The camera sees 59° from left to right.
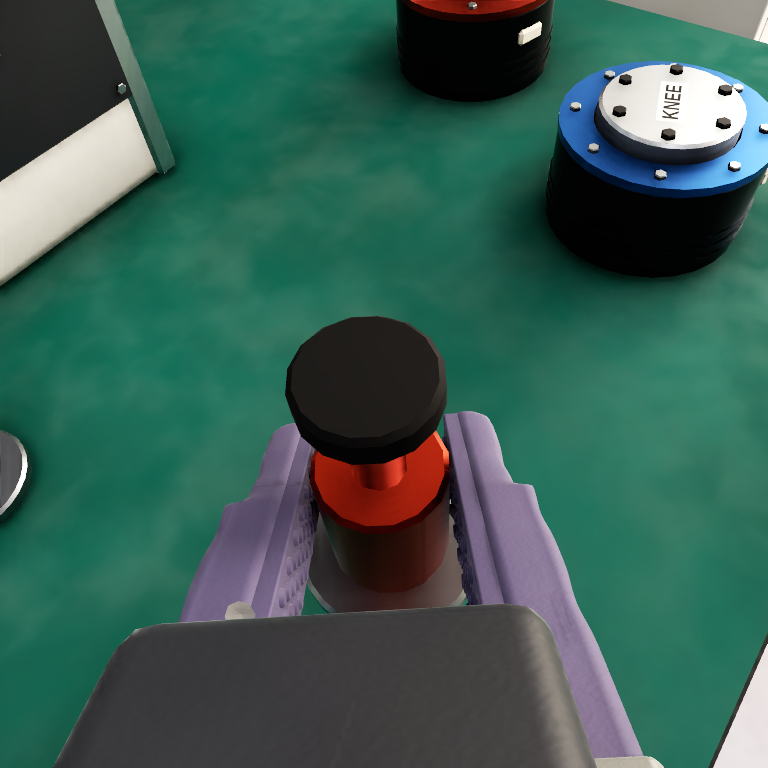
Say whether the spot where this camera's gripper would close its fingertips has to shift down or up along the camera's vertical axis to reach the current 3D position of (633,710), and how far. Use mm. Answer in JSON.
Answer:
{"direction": "down", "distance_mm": 82}

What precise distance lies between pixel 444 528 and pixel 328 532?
26mm

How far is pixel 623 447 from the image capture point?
25.6cm

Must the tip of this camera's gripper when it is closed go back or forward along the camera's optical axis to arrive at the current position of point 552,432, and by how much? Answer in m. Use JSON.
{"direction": "forward", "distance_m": 0.094}

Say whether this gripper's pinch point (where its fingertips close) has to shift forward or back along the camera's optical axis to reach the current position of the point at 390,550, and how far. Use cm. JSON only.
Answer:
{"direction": "back", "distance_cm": 2.5}

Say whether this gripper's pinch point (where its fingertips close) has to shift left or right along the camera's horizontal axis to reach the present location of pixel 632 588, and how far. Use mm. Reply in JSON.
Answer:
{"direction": "right", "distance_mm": 83}

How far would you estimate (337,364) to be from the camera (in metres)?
0.12

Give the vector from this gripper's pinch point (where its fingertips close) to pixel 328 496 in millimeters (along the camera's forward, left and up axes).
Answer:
(-28, 11, -7)

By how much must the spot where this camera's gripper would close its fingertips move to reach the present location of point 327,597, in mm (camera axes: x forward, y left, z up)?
(-1, 14, -36)

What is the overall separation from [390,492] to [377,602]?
0.04 meters

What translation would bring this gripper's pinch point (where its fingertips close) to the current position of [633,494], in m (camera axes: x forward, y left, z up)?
(0.077, -0.090, -0.024)

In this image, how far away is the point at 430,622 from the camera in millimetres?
47

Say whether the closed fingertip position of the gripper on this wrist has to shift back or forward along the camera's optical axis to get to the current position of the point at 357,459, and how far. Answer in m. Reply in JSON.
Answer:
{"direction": "back", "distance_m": 0.056}

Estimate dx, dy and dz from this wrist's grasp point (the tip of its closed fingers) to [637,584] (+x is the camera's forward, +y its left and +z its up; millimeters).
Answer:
(59, -85, -51)

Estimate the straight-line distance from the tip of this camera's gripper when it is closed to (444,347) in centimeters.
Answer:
12.7

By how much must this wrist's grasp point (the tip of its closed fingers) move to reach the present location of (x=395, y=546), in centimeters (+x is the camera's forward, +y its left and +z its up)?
(-2.7, -0.3, -1.8)

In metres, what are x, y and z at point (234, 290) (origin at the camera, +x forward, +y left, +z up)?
(0.315, 0.069, 0.043)

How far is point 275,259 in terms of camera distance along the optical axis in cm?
32.5

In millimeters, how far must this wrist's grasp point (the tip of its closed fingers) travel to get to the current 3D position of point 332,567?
33

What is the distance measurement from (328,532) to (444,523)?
2.6 cm
